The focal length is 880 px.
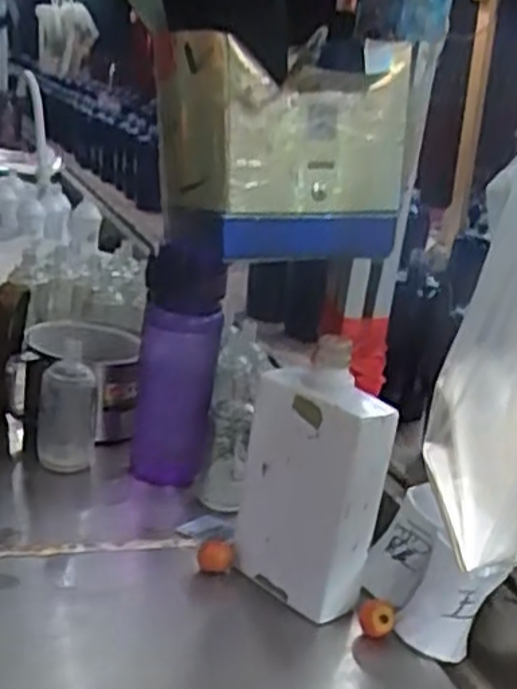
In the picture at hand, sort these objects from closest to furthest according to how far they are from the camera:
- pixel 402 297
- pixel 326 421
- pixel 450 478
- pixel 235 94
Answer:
pixel 450 478
pixel 235 94
pixel 326 421
pixel 402 297

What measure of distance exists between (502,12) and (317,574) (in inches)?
69.42

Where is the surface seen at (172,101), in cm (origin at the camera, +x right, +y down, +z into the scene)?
(-5.8, -16.2, 62.0)

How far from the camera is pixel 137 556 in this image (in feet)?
2.330

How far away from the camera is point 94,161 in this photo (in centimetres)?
270.1

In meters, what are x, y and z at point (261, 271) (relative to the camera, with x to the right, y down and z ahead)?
(0.004, -0.098, 1.241)

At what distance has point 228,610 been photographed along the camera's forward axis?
2.198 ft

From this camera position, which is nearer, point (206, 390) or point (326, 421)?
point (326, 421)

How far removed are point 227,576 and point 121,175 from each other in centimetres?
201.1

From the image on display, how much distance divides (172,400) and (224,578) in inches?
8.92

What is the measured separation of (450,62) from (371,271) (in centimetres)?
154.7

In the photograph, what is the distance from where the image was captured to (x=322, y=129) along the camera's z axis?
0.603m

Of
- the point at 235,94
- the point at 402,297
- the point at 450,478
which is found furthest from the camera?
the point at 402,297

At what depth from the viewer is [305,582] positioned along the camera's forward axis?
0.659 metres

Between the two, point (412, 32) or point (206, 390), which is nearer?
point (412, 32)

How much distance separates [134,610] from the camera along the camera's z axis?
654 millimetres

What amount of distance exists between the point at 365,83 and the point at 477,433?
0.253m

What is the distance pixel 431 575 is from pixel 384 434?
0.122 meters

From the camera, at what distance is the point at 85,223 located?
1667 mm

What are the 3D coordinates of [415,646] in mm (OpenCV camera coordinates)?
(118, 226, 636)

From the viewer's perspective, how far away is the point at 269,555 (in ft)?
2.256

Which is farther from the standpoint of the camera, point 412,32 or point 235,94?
point 412,32

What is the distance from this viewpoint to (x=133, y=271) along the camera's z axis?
4.174 feet
